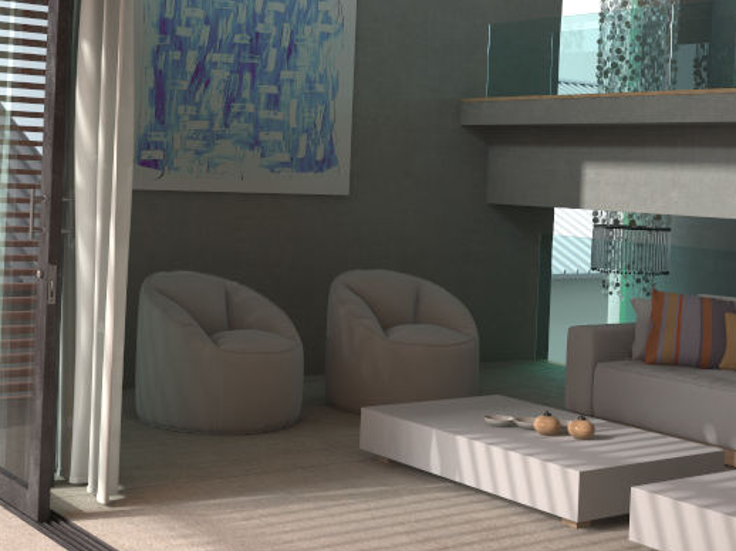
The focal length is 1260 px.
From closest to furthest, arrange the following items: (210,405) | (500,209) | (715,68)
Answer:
(210,405), (715,68), (500,209)

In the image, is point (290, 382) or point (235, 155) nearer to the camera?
point (290, 382)

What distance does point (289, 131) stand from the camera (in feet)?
27.3

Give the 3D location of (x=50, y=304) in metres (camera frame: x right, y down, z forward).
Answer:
(-1.22, 0.11, 4.80)

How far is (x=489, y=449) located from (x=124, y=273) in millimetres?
1720

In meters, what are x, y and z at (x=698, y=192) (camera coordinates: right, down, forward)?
(2.06, -0.52, 7.91)

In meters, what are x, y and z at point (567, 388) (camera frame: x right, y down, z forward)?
(1.12, 0.63, 7.19)

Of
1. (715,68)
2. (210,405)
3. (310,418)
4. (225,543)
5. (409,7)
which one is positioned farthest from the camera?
(409,7)

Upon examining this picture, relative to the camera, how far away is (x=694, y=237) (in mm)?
10023

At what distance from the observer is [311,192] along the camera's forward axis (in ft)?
27.8

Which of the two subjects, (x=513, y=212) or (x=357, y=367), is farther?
(x=513, y=212)

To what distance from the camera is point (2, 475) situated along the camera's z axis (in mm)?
5146

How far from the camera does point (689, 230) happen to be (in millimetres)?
10051

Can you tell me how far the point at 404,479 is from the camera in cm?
584

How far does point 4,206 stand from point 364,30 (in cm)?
403

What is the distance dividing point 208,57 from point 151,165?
80 centimetres

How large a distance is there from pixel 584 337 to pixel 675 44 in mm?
2115

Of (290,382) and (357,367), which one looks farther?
(357,367)

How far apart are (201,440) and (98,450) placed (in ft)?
3.90

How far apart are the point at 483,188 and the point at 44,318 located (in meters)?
5.17

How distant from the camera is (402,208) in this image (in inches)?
354

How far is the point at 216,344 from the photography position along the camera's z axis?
6669 mm

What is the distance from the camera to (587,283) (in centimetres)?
937
